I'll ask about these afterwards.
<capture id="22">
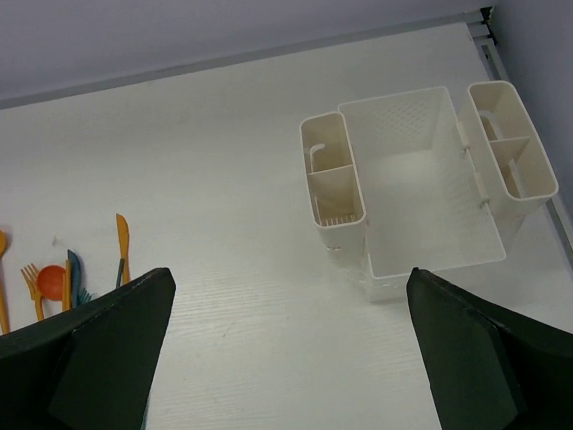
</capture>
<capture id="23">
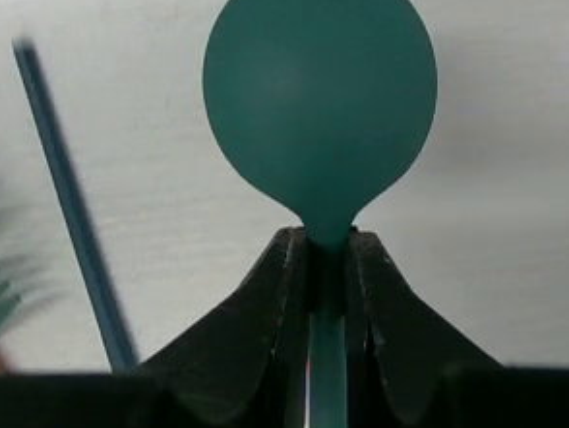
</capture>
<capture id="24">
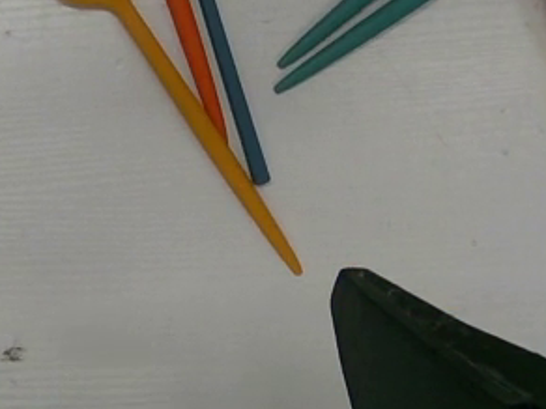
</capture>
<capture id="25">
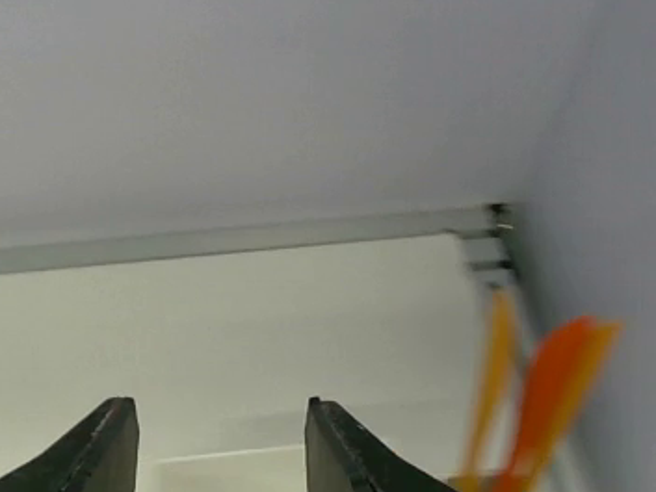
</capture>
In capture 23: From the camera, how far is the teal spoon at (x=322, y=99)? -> It's roughly 12.2 centimetres from the lens.
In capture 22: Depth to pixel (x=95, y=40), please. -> Depth: 58.3 centimetres.
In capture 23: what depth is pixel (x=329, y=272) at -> Approximately 13.1 centimetres.
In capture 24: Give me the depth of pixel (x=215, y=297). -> 30.1 centimetres, roughly.
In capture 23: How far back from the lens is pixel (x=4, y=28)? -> Maybe 20.8 centimetres.
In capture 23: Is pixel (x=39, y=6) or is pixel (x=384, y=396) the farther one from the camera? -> The farther one is pixel (x=39, y=6).
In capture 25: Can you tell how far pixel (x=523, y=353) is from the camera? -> Approximately 52.7 centimetres.
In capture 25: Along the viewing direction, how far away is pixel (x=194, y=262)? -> Roughly 52.5 centimetres from the viewpoint.
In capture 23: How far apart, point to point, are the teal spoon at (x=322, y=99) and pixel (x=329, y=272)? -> roughly 2.9 centimetres
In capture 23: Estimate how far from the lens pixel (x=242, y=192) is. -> Maybe 21.2 centimetres.
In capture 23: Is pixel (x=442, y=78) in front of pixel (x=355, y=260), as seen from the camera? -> Nope
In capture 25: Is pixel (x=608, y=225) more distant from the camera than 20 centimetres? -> Yep
